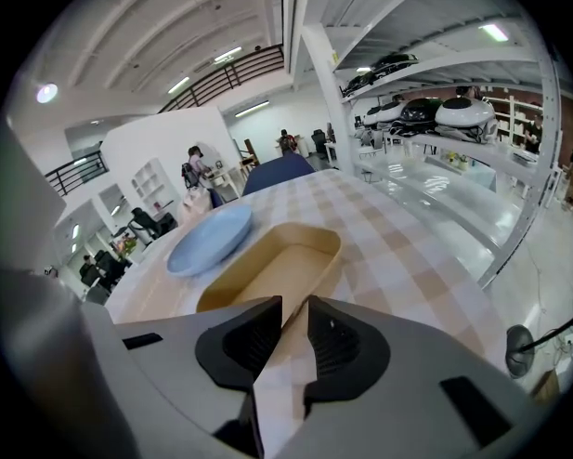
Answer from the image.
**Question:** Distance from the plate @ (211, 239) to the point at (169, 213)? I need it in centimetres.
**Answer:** 338

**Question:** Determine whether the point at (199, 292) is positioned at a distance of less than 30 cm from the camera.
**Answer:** yes

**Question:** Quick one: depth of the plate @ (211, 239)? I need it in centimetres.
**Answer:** 35

